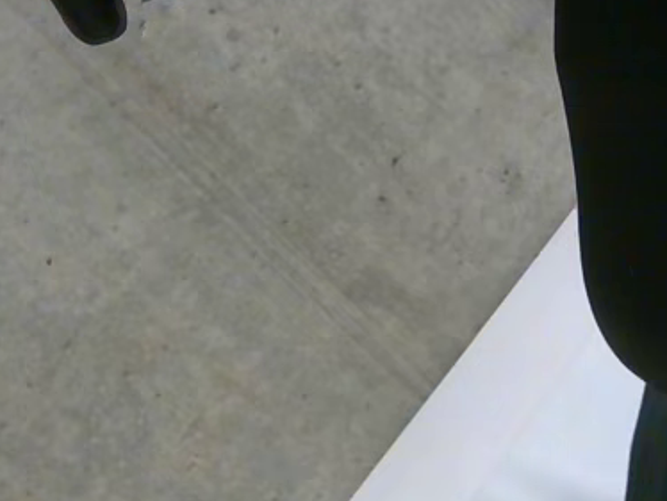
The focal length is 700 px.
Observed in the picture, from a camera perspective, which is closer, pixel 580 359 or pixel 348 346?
pixel 580 359

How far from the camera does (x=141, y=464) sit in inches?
22.65

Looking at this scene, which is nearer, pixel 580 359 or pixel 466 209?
pixel 580 359

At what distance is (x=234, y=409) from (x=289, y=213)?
173mm

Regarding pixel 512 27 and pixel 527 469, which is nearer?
pixel 527 469

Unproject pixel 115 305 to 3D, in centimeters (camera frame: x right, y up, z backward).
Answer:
(-17.5, -4.4, -57.9)

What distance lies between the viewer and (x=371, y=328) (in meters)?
0.635

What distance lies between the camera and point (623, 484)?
1.150 feet

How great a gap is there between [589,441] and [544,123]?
0.394 metres

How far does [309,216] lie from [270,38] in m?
0.168

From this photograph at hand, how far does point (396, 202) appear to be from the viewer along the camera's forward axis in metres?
0.652

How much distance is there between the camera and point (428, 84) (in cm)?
67.2

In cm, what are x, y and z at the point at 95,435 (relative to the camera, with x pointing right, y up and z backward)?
(-18.5, -14.4, -56.7)

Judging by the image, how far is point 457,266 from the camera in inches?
26.07

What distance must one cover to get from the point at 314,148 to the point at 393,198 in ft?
0.284

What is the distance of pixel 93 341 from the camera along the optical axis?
22.54 inches

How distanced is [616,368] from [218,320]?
32.0 centimetres

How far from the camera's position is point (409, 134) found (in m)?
0.661

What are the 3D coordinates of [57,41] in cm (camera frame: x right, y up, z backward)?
(-22.9, 17.5, -58.4)

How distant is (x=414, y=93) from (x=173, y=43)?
0.746 feet

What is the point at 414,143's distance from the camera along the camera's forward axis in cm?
66.2
